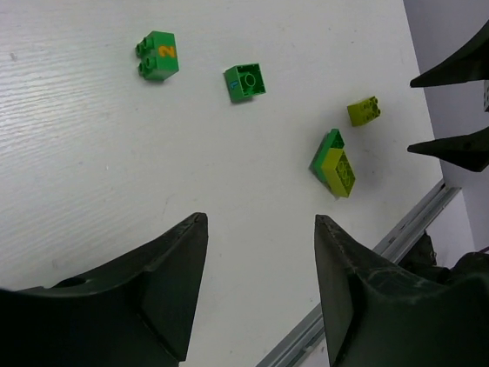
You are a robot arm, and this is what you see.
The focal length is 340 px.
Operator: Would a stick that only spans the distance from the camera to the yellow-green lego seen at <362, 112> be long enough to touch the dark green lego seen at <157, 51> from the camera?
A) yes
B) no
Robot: A
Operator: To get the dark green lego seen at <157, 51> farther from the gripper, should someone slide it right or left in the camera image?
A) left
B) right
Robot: A
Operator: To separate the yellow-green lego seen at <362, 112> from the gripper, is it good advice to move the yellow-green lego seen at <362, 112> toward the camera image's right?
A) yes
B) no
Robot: A
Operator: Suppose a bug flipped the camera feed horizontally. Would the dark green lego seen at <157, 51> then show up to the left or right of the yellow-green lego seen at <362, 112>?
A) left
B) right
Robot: B
